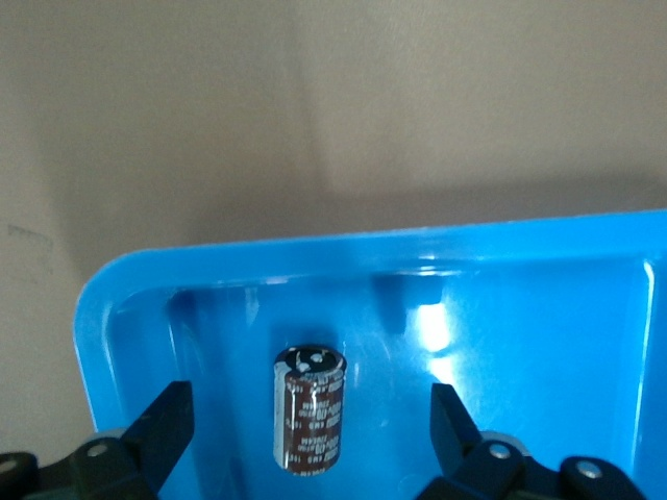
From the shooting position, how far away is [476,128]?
162mm

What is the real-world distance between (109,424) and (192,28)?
0.527ft

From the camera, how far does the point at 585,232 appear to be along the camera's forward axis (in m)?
0.14

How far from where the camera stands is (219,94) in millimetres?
160

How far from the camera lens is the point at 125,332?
158mm

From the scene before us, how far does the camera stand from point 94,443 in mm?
106

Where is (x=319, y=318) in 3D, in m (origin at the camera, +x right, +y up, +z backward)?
(-0.008, -0.028, -0.179)

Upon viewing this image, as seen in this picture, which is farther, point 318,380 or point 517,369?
point 517,369

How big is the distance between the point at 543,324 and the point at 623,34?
11.9 cm

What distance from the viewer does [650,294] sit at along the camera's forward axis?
0.17 meters

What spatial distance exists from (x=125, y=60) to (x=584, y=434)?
0.860 ft

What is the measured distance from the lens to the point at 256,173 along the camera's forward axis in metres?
0.17

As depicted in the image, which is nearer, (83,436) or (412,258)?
(412,258)

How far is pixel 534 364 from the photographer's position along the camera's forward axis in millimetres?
184

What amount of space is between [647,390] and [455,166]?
13.8 cm

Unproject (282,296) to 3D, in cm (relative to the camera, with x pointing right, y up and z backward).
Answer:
(-2.4, -1.8, -17.7)

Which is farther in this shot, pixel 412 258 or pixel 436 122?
pixel 436 122

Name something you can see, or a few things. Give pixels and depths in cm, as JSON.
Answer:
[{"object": "capacitor", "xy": [310, 425], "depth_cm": 16.0}]
